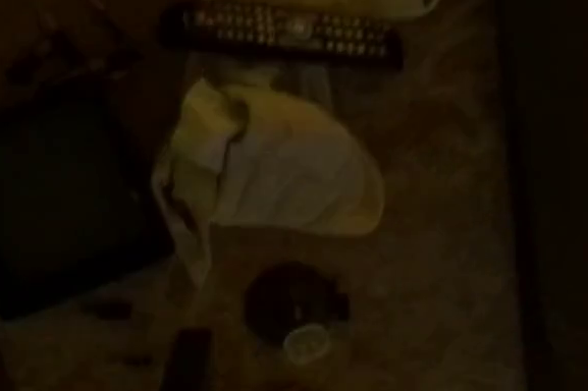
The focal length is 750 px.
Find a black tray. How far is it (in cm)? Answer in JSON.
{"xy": [48, 203], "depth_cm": 69.2}
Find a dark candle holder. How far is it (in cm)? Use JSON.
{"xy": [282, 299], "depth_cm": 74.4}
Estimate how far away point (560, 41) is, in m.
0.58
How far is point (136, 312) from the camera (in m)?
0.74
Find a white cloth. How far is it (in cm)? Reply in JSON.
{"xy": [295, 162], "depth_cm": 65.2}
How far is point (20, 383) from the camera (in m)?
0.75
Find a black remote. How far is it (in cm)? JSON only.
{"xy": [282, 34], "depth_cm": 61.3}
